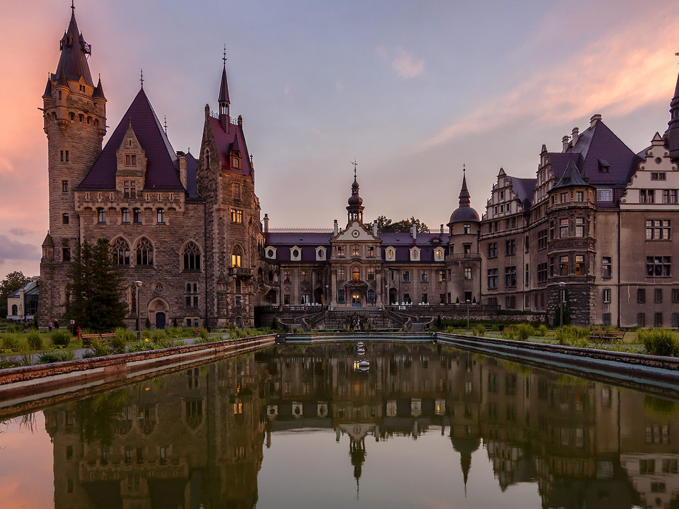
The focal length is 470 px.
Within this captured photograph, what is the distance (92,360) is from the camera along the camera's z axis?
18.5 m

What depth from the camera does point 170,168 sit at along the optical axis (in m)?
51.6

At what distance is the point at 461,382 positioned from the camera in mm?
17339

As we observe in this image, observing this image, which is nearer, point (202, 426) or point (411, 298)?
point (202, 426)

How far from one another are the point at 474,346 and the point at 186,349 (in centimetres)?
2008

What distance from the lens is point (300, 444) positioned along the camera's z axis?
9.91 m

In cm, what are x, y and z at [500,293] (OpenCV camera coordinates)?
(2009, 490, 5700)

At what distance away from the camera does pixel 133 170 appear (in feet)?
163

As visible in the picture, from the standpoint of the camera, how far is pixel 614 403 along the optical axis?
12955 mm

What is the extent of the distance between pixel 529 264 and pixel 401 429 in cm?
4519

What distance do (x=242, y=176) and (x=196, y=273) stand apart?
1177 cm

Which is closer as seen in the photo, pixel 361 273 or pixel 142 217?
pixel 142 217

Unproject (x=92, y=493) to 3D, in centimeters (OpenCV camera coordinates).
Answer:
(-376, 364, 734)

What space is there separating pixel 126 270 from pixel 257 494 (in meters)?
47.4

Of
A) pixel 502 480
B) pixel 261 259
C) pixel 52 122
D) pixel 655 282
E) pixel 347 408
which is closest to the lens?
pixel 502 480

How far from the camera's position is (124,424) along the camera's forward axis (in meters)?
11.3

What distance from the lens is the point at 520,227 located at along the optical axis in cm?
5372

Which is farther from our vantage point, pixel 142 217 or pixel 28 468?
pixel 142 217

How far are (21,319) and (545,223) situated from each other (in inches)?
3036

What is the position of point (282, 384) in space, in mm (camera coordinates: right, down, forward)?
(-2085, 4830, 17495)

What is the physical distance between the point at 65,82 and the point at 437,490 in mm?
55528

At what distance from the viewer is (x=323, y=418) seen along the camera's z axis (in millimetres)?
12155

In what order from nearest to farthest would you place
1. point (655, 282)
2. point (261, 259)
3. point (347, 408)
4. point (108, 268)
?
point (347, 408) < point (108, 268) < point (655, 282) < point (261, 259)
